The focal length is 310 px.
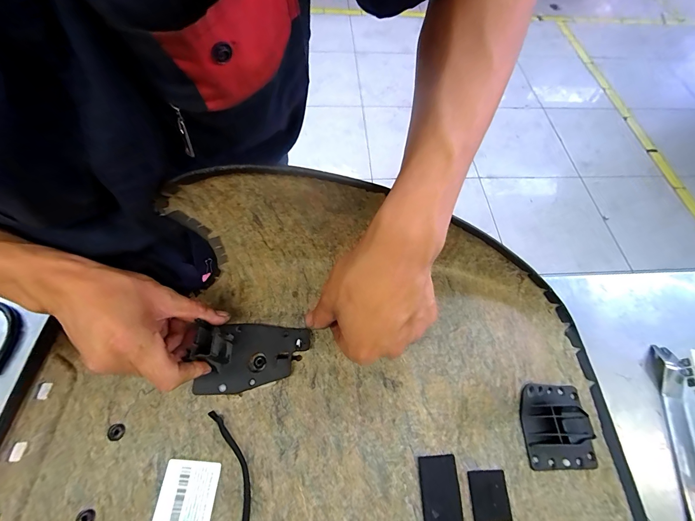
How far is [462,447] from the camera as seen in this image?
11.45 inches

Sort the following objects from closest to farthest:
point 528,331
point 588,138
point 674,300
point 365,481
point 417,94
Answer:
point 417,94 < point 365,481 < point 528,331 < point 674,300 < point 588,138

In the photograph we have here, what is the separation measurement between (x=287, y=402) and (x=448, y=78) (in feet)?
0.982

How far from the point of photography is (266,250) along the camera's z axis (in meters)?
0.361

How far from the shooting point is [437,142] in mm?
192

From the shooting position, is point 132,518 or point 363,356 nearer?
point 363,356

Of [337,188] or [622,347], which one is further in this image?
[622,347]

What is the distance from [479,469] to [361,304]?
0.208m

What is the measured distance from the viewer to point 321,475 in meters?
0.267

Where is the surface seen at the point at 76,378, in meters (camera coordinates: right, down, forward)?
(-0.266, 0.116, 0.304)

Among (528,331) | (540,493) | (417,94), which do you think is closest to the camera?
(417,94)

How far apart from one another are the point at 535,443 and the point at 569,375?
0.302 feet

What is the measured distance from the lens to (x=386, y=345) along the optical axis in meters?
0.233

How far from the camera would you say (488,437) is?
30.2 centimetres

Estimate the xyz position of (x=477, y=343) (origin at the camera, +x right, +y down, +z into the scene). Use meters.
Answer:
(0.133, 0.085, 0.317)

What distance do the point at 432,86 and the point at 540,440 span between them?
0.341m

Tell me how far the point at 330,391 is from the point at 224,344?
11.3 centimetres

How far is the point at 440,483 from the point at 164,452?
25.1 centimetres

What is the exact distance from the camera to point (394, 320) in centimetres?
22.4

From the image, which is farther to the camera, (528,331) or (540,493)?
(528,331)

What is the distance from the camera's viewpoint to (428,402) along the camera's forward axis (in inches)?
11.42

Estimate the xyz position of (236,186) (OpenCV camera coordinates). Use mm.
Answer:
(-96, -64, 267)

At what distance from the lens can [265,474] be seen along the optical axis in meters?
0.274
